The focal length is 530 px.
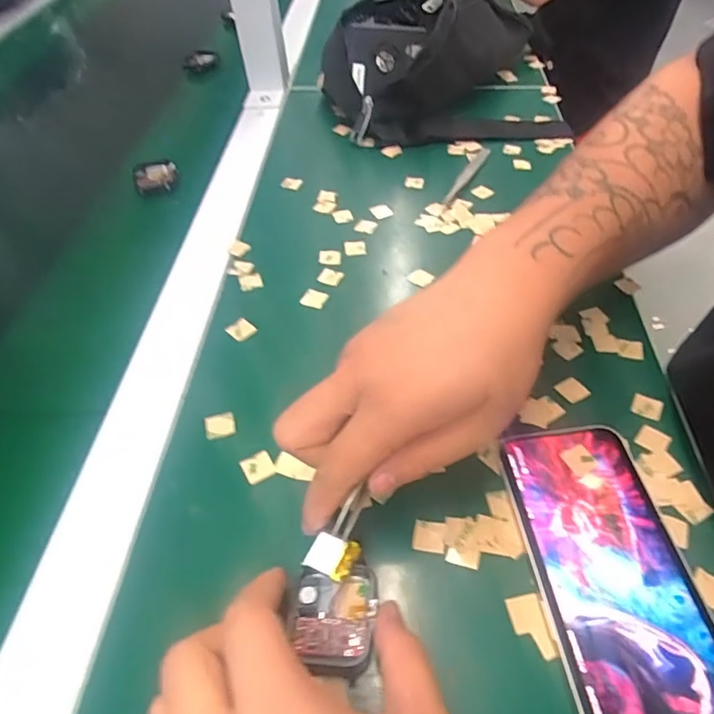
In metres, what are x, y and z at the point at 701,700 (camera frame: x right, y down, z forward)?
(0.136, 0.136, 0.198)

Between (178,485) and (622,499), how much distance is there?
0.756 feet

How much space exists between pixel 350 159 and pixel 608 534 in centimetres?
40.9

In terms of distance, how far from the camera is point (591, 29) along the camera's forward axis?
944 millimetres

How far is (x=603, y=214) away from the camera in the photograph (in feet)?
0.881

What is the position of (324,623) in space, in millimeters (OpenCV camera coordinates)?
(-14, 116, 230)

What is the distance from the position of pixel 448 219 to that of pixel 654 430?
0.764ft

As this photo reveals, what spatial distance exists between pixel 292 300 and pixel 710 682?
314 mm

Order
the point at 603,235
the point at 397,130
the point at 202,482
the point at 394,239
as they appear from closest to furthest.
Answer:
the point at 603,235 → the point at 202,482 → the point at 394,239 → the point at 397,130

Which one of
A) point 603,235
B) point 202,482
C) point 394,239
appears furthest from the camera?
point 394,239

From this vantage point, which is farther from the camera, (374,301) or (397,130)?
(397,130)

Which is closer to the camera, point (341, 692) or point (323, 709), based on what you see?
point (323, 709)

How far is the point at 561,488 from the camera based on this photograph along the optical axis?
0.263 meters

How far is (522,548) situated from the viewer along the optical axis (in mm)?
251

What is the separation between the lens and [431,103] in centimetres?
56.2

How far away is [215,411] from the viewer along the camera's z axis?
323 millimetres

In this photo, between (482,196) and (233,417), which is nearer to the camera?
(233,417)

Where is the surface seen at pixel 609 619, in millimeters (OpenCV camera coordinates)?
(109, 114, 220)

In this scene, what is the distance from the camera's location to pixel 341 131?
0.553 m

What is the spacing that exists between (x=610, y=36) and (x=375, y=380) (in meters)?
1.081

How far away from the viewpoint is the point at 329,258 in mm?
412

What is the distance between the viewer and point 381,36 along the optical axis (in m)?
0.504

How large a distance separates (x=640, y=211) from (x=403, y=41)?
33.5cm
